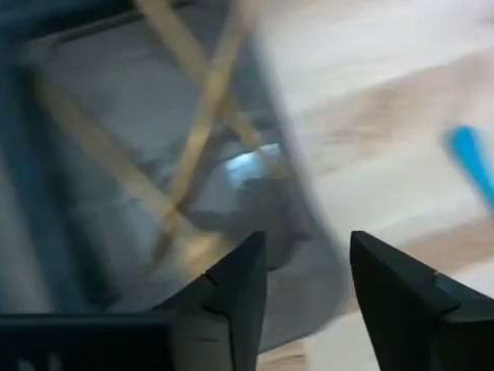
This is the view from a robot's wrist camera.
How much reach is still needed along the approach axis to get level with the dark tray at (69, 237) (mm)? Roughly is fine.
71 mm

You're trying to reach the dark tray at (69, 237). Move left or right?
left

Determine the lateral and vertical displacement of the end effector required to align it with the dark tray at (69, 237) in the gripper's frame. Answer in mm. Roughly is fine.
left by 130 mm / down by 35 mm

